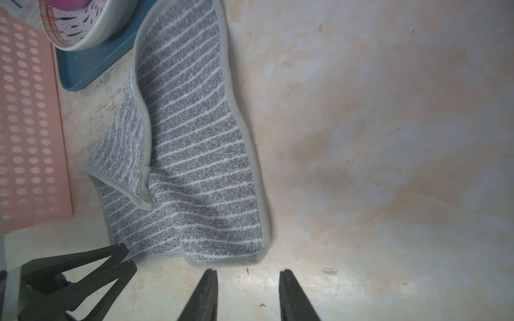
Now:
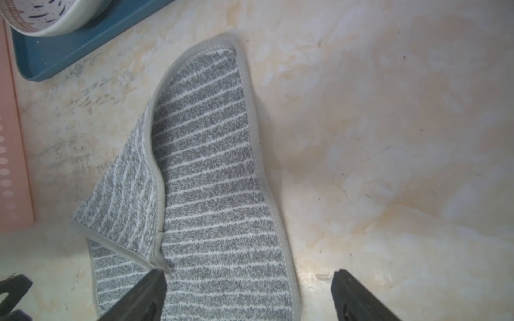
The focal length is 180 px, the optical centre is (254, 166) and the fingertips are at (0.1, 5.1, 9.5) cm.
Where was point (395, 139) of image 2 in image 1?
[404, 121]
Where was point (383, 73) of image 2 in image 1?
[389, 51]
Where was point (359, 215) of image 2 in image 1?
[367, 205]
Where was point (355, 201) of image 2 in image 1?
[362, 189]
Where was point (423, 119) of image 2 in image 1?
[435, 97]
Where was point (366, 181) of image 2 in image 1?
[373, 168]
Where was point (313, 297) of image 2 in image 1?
[319, 291]
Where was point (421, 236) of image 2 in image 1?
[437, 226]
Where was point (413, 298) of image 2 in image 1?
[430, 297]
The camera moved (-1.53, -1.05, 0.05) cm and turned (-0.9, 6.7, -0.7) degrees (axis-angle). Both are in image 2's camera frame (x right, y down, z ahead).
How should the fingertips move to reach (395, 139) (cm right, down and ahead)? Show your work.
In image 1: (404, 121)
Lens distortion: small
With the camera's turn undone = (404, 121) rotated by (0.9, -6.7, 0.7) degrees = (372, 123)
Parallax in x = 372 - 395 = -23 px
Pixels from centre = 372 - 254 = 118 px
Depth = (focal length * move right - pixels from centre * move ahead) / parallax = (180 * (-1.53) - 118 * 0.05) / (-23) = (-275.4 - 5.9) / (-23) = -281.3 / (-23) = 12.2 cm
Right of the camera = (x - centre x) * depth / focal length = (395 - 254) * 12.2 / 180 = 9.6 cm
Down from the camera = (y - centre y) * depth / focal length = (139 - 166) * 12.2 / 180 = -1.8 cm
Offset = (right, down, depth) - fingertips = (9.6, -1.8, 12.2) - (0.1, 5.1, 9.5) = (9.5, -6.9, 2.7) cm
Would closing now pinch that exact spot? no
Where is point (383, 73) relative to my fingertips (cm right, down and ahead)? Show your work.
In image 1: (389, 51)
Lens distortion: small
With the camera's turn undone = (389, 51) rotated by (0.9, -6.7, 0.7) degrees = (361, 57)
Parallax in x = 361 - 383 = -22 px
Pixels from centre = 361 - 254 = 107 px
Depth = (focal length * move right - pixels from centre * move ahead) / parallax = (180 * (-1.53) - 107 * 0.05) / (-22) = (-275.4 - 5.35) / (-22) = -280.75 / (-22) = 12.8 cm
Right of the camera ≈ 9.2 cm
Down from the camera ≈ -6.2 cm
Offset = (right, down, depth) - fingertips = (9.2, -6.2, 12.8) - (0.1, 5.1, 9.5) = (9.1, -11.3, 3.3) cm
Would closing now pinch that exact spot? no
